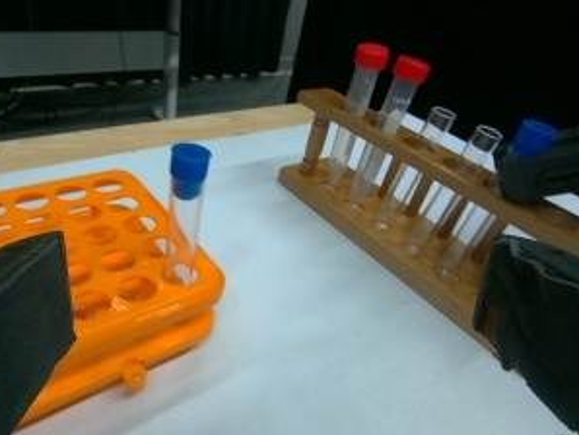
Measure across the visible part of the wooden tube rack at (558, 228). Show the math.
True span ≈ 8.8 cm
Opposite edges: (416, 289), (477, 170)
Span in the image = √((477 - 416)² + (289 - 170)²) = 134 px
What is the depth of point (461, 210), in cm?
30.9
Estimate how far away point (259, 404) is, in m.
0.21
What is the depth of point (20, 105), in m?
1.83
